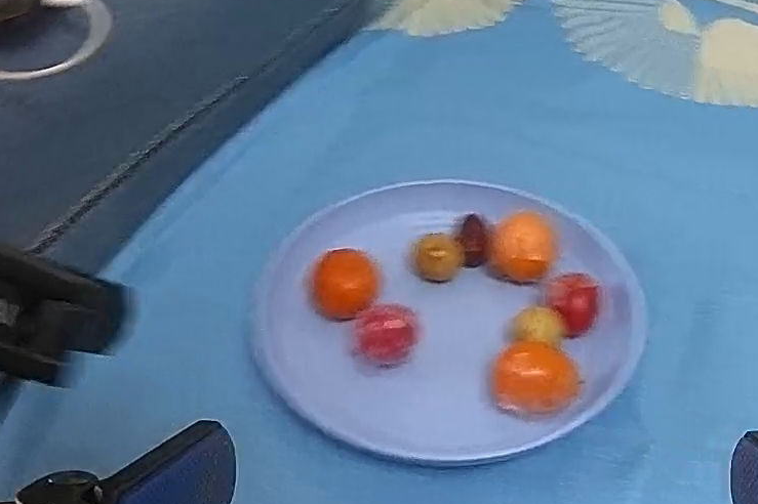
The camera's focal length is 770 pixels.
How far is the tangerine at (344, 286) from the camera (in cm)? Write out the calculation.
Physical size ~ 3.8 cm
Edges: (335, 319), (355, 250)
Size in the image = sqrt((355 - 335)**2 + (319 - 250)**2) = 72 px
Depth = focal length * physical size / size in the image = 770 * 3.8 / 72 = 40.6 cm
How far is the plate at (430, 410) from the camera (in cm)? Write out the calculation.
Physical size ~ 20.2 cm
Edges: (252, 322), (645, 322)
Size in the image = 645 - 252 = 393 px
Depth = focal length * physical size / size in the image = 770 * 20.2 / 393 = 39.6 cm
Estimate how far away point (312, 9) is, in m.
0.61
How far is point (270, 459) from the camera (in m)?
0.34
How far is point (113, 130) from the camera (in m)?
0.43
